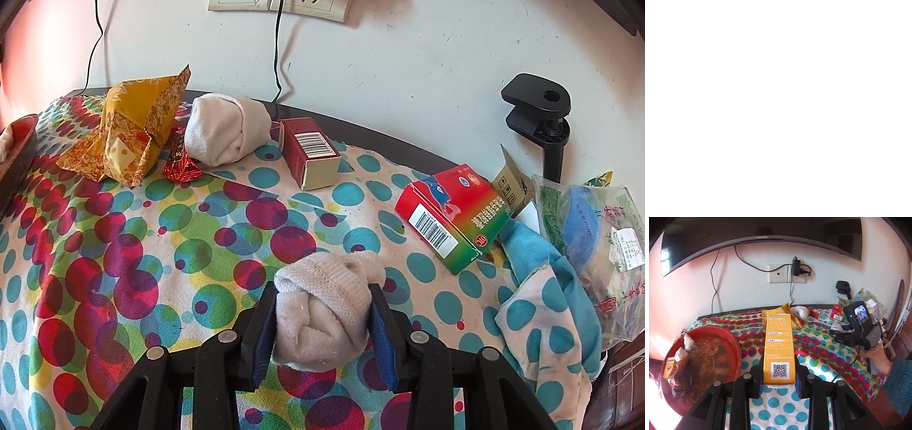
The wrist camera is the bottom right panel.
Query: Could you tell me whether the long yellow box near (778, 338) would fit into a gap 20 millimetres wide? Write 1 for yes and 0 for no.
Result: 0
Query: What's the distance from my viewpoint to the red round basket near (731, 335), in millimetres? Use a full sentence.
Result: The estimated depth of the red round basket near (731, 335) from the camera is 276 millimetres.
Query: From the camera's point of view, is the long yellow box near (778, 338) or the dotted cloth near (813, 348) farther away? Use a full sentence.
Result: Of the dotted cloth near (813, 348) and the long yellow box near (778, 338), the one sitting further away is the dotted cloth.
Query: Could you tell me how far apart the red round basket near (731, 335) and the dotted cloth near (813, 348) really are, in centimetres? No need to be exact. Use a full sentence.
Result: The actual distance between the red round basket near (731, 335) and the dotted cloth near (813, 348) is close to 25 centimetres.
